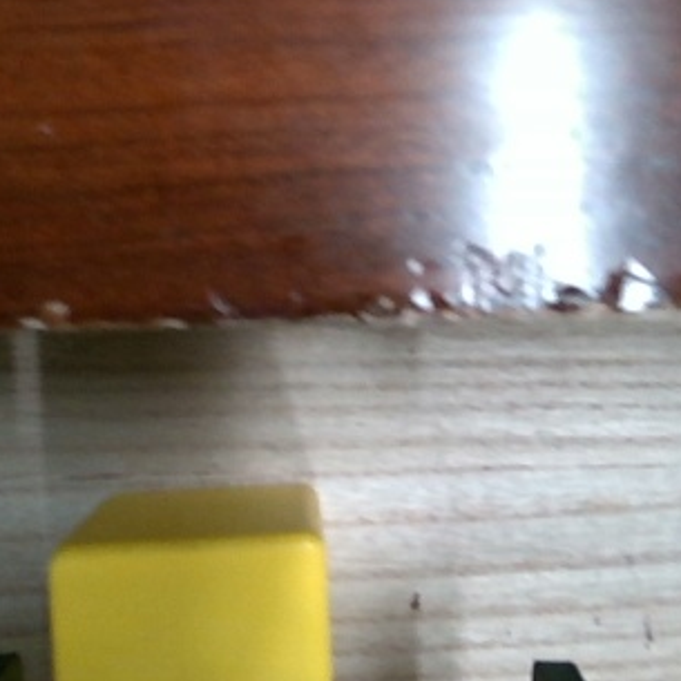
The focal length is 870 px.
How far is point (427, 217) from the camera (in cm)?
11.3
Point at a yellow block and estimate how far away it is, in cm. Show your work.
Location: (197, 644)
Opposite edges: (53, 655), (332, 638)
Size in the image = √((332 − 53)² + (655 − 638)²) = 280 px
True size ≈ 4.9 cm
Depth = focal length × true size / size in the image = 870 × 4.9 / 280 = 15.2 cm
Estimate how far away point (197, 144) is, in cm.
11.2
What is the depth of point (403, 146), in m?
0.11
